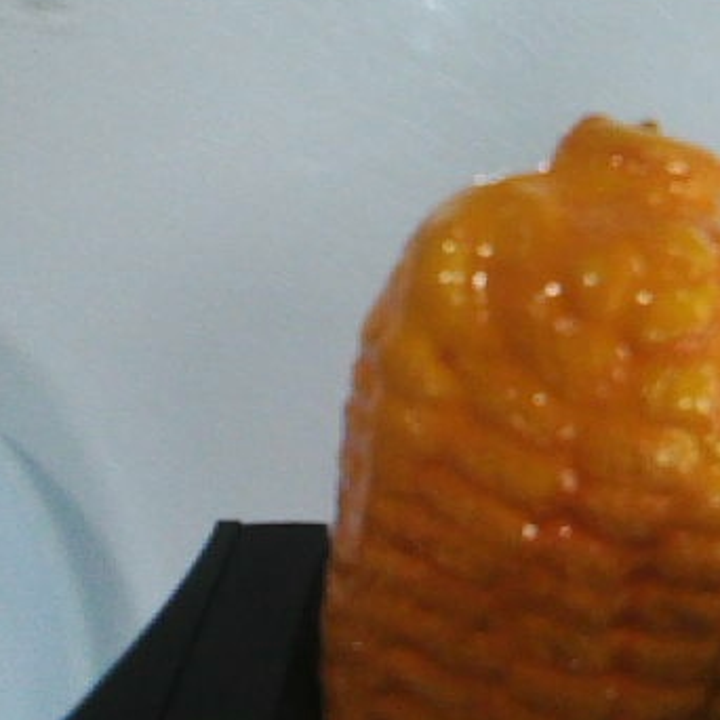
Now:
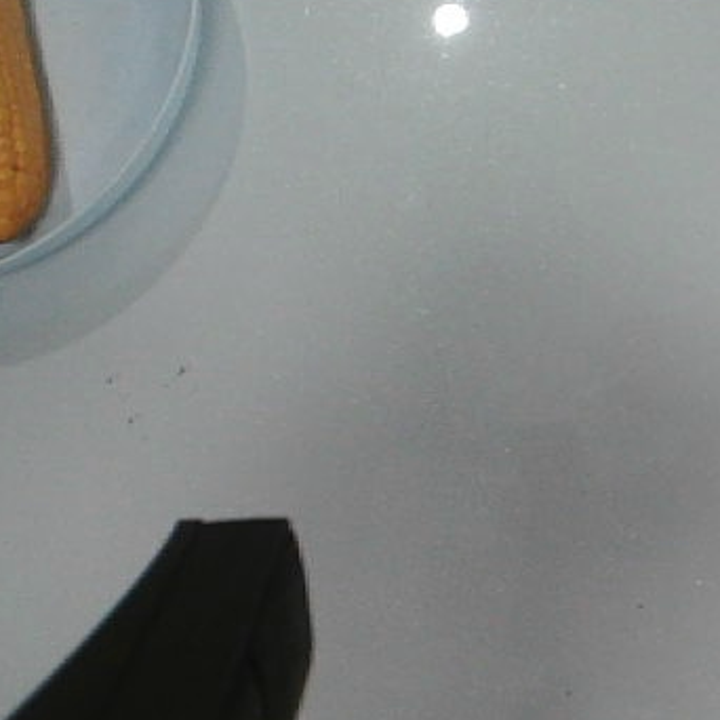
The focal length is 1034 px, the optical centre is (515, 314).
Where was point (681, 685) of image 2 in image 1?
out of view
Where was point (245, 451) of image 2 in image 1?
out of view
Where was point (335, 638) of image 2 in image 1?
out of view
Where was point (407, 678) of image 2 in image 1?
out of view
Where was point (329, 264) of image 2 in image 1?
out of view
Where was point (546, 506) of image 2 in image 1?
out of view
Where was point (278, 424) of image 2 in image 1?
out of view
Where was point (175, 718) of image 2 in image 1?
on the gripper
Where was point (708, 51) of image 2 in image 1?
out of view
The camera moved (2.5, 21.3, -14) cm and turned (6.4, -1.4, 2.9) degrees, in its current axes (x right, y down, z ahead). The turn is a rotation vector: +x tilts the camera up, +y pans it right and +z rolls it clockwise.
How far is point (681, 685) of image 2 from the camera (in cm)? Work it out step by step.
In image 1: out of view, so can't triangulate
Depth by eye ~ 28.9 cm
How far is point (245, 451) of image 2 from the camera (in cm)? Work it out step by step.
In image 1: out of view, so can't triangulate
Depth by eye ~ 32.1 cm
